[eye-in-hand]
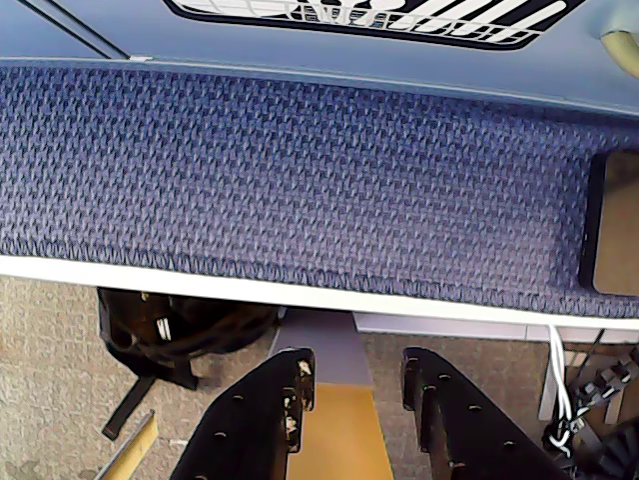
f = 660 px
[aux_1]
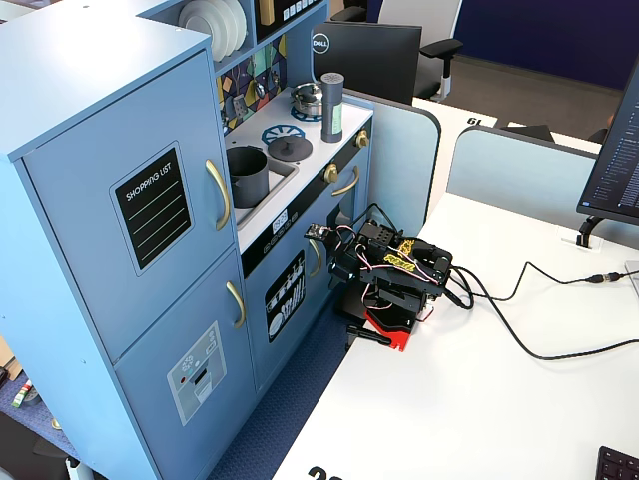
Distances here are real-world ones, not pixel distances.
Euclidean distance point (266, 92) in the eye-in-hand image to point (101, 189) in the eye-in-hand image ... 9.1 cm
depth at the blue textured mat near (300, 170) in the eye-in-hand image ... 30.9 cm
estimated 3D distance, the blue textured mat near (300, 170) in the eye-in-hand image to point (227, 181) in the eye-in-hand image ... 3.5 cm
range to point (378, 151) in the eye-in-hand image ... 31.0 cm
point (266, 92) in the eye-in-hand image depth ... 30.4 cm
